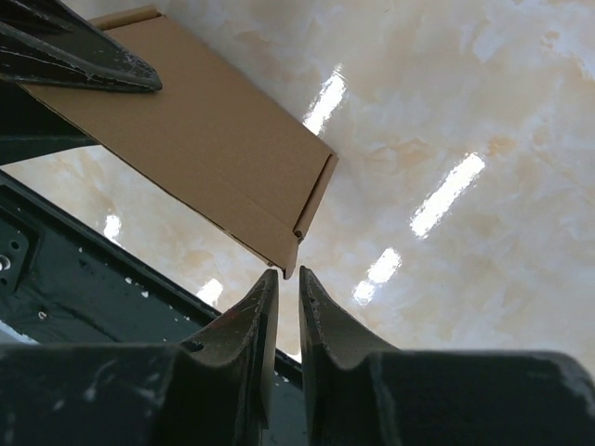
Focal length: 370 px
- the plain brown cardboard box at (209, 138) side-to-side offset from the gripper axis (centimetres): 3.5 left
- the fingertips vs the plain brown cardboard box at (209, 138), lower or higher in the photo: lower
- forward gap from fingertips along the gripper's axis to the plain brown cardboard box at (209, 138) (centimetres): 5.4
